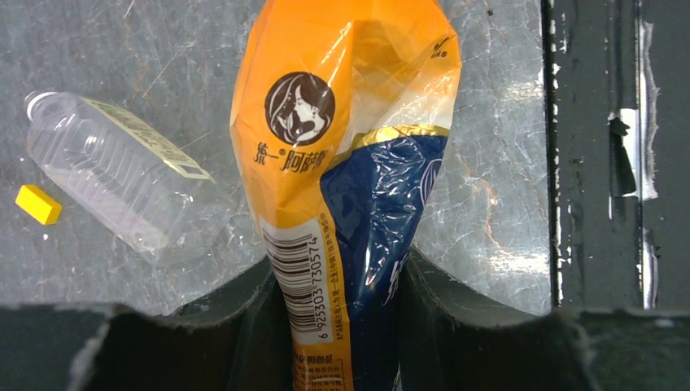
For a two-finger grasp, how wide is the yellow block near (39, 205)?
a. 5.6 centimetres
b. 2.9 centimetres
b.
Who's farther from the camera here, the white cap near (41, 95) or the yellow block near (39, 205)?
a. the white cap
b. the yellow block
b.
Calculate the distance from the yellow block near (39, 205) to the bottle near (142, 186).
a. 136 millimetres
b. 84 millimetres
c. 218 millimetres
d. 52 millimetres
c.
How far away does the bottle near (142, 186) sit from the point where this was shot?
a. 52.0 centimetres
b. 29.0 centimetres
b.
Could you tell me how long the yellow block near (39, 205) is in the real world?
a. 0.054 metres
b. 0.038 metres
a.
